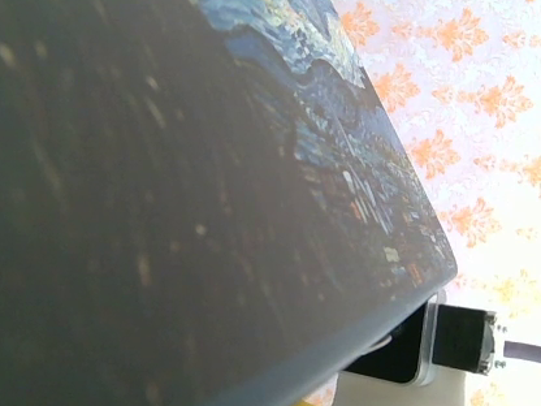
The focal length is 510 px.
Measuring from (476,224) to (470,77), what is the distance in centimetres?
17.3

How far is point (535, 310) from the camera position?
0.617 metres

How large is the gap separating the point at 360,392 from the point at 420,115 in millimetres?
500

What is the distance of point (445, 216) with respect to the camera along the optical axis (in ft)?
2.107

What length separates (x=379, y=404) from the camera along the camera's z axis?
7.97 inches

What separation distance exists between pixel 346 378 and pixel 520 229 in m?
0.487

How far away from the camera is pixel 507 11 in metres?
0.624

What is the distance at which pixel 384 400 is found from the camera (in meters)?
0.202

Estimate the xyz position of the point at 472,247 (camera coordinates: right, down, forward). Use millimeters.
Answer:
(240, 55, 634)

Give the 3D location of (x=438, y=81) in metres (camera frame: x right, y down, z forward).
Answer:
(0.200, -0.145, 0.644)

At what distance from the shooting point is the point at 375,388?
0.669ft

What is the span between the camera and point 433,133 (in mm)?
646

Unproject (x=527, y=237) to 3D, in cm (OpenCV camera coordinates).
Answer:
(29.5, 4.1, 61.9)

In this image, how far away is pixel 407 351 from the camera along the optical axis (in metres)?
0.191

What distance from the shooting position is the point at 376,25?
66.2cm

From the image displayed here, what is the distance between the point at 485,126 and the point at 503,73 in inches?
2.46

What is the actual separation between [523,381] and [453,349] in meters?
0.513

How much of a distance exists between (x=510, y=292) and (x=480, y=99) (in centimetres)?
22.8
